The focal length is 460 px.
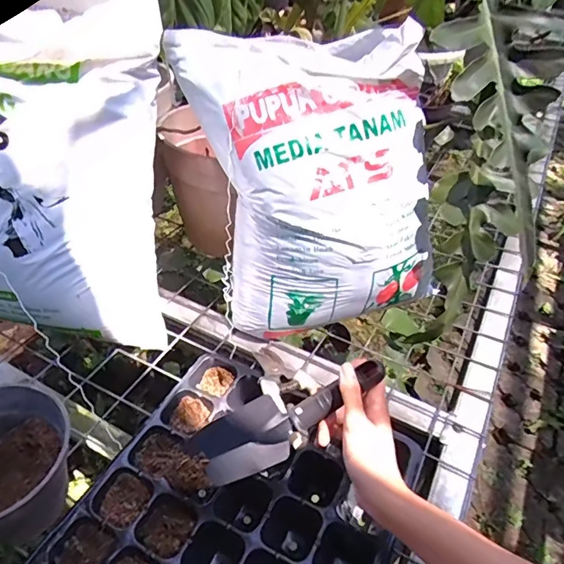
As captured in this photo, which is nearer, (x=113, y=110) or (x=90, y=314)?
(x=113, y=110)

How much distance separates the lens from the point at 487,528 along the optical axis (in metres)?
1.306

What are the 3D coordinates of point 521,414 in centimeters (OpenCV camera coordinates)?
(82.7, 45.8, 159.7)

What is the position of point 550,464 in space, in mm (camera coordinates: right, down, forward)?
(861, 584, 1480)

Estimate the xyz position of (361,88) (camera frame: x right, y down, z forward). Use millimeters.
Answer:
(88, -215, 514)

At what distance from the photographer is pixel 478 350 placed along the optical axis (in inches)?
25.44

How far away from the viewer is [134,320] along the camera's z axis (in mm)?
574

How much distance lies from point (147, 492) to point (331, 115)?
0.426 metres

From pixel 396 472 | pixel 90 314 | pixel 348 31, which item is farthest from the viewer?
pixel 348 31

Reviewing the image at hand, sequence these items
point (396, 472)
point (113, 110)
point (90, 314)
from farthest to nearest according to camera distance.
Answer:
point (90, 314)
point (113, 110)
point (396, 472)

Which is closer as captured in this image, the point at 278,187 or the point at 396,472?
the point at 396,472

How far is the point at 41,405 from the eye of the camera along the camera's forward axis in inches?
16.75

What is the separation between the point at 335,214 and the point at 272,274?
0.103 meters

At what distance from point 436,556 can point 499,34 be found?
1.707ft

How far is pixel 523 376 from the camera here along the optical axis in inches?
67.81

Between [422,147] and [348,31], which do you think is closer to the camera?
[422,147]

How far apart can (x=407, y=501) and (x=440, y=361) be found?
1.400 m

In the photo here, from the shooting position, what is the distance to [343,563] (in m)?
0.427

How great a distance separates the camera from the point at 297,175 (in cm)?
48.8

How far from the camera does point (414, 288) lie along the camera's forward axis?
60.9 centimetres

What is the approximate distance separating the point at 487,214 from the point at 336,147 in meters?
0.217

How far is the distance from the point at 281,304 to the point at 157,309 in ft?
0.581

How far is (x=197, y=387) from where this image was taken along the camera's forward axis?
54.5cm
